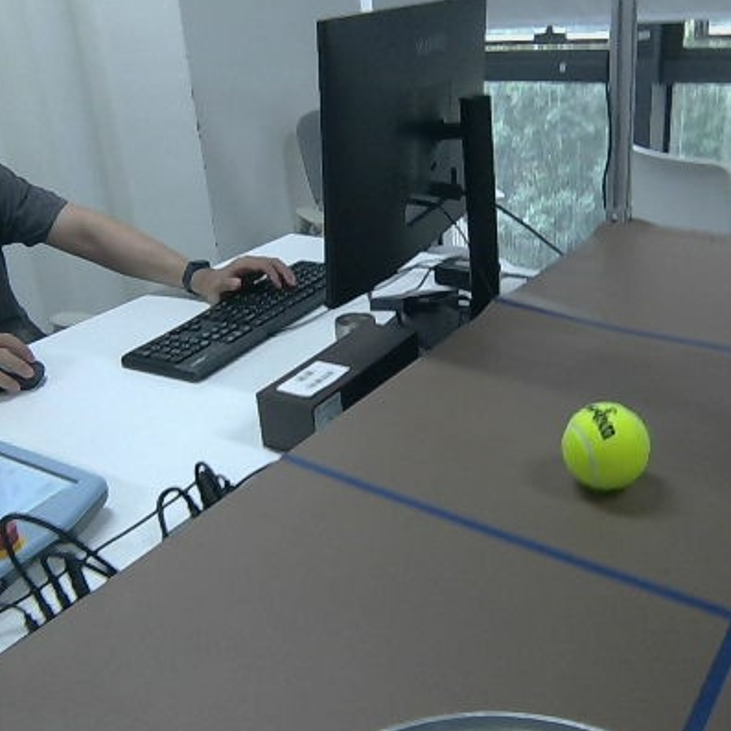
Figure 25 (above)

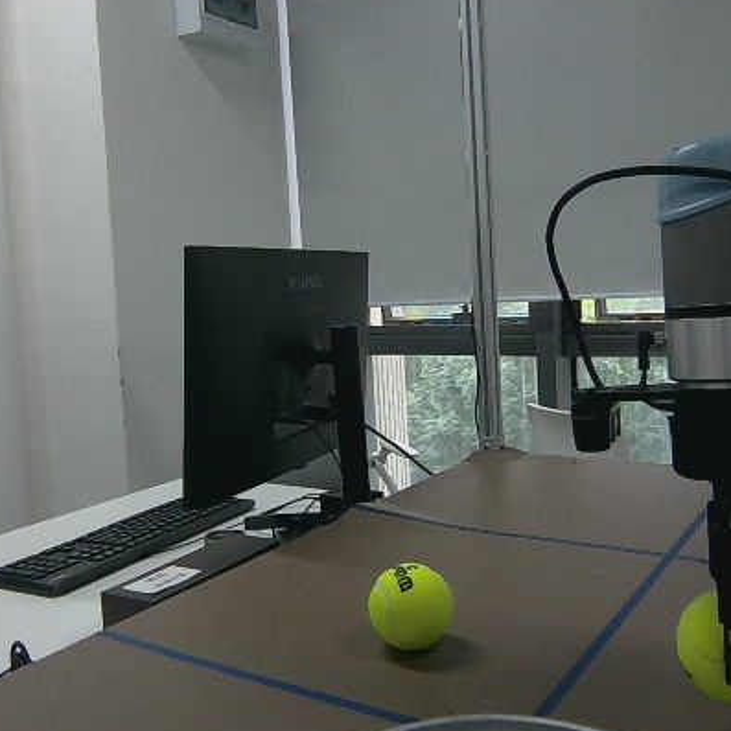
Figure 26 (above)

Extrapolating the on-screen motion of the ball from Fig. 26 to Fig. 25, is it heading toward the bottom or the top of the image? The top
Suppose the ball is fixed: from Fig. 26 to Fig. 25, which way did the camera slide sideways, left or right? Left
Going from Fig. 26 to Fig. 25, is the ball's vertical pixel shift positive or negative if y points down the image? Negative
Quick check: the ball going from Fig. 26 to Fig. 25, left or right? Right
